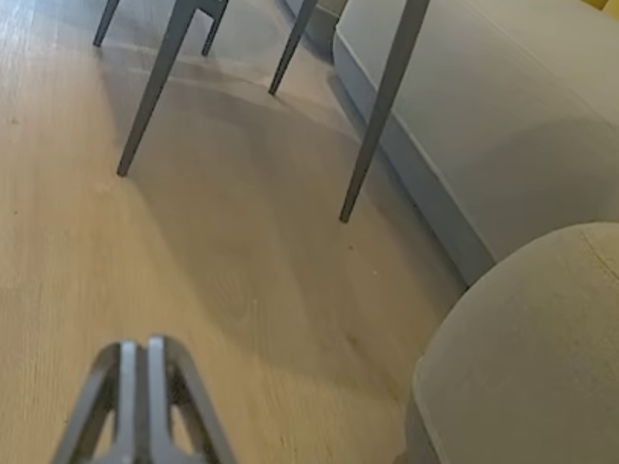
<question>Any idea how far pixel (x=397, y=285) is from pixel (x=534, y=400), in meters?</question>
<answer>Around 0.536 meters</answer>
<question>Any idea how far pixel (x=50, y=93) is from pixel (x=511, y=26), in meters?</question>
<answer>Around 0.748 meters</answer>
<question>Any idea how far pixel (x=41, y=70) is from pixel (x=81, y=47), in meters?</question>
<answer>Around 0.155 meters</answer>
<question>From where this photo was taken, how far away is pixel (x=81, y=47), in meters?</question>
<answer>Around 1.382 meters</answer>
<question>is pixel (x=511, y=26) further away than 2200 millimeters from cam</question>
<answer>No</answer>
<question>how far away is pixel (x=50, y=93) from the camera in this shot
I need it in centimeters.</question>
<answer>Around 118.8 centimeters</answer>
